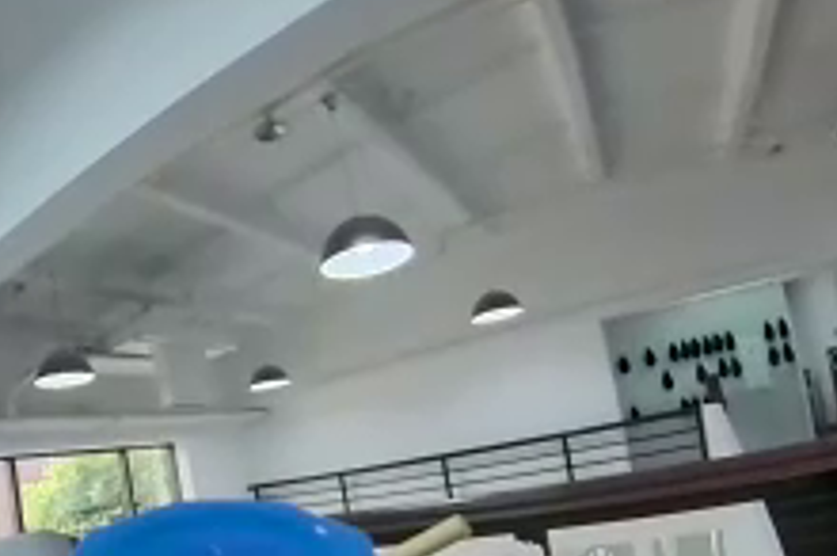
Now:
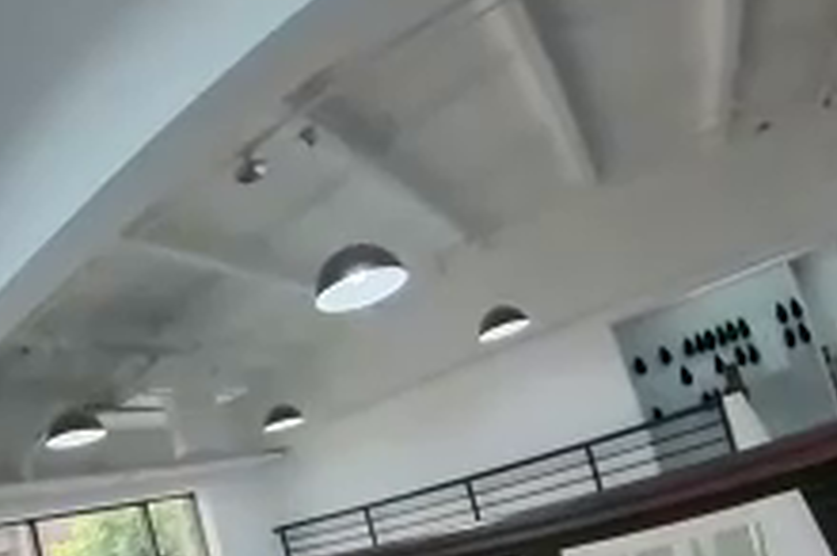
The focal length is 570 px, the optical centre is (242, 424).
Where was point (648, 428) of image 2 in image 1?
[625, 426]
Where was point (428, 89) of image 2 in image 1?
[452, 68]
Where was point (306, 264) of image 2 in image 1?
[312, 229]
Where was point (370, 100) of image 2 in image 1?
[395, 74]
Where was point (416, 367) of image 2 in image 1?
[405, 341]
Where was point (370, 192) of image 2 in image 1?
[382, 163]
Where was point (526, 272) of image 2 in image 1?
[525, 259]
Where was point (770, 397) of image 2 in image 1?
[747, 411]
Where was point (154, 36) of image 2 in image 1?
out of view
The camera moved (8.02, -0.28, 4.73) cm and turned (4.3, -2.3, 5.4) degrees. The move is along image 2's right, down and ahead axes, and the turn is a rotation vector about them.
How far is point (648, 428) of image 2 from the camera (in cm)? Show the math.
In image 1: (625, 426)
Lens distortion: too large to triangulate
Estimated depth ≈ 550.6 cm
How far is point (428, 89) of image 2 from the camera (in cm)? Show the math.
In image 1: (452, 68)
Lens distortion: too large to triangulate
Estimated depth ≈ 364.7 cm
